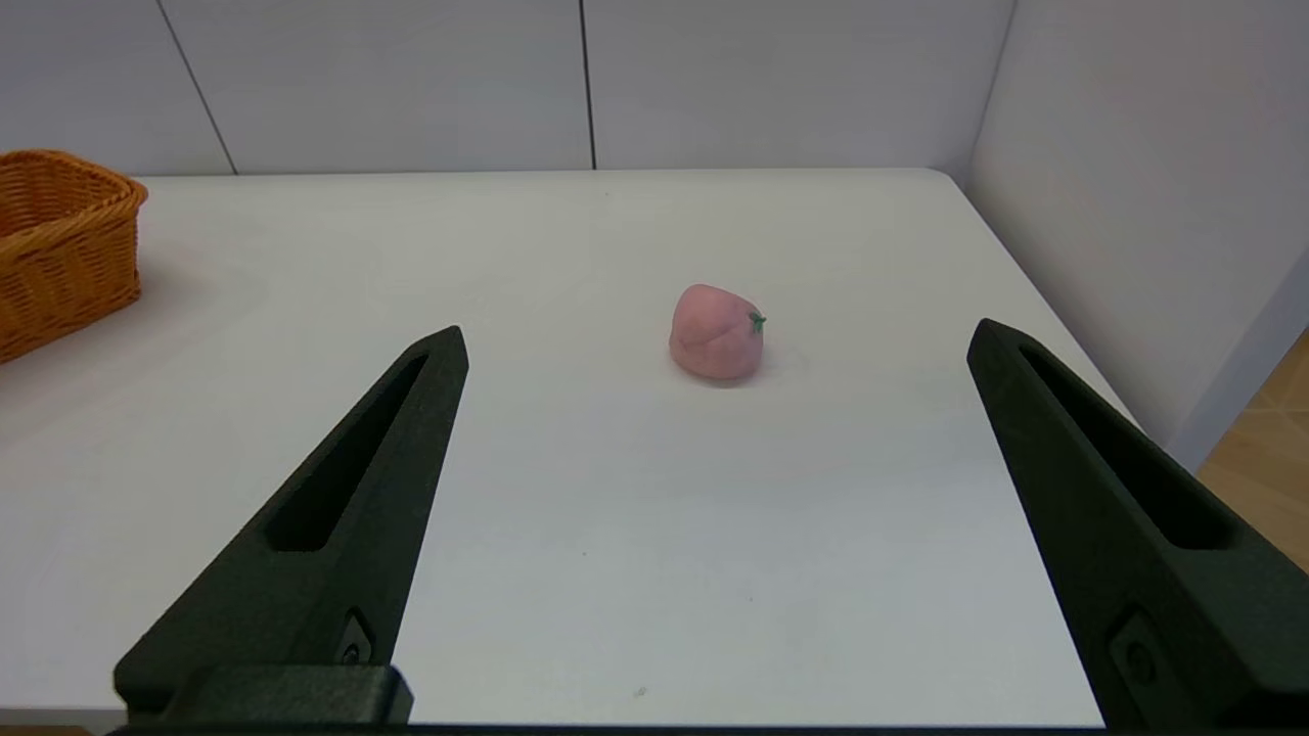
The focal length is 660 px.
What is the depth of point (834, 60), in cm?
58.4
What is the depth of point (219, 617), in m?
0.067
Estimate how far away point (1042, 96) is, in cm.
51.5
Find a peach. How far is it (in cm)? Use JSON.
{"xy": [716, 332], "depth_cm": 37.5}
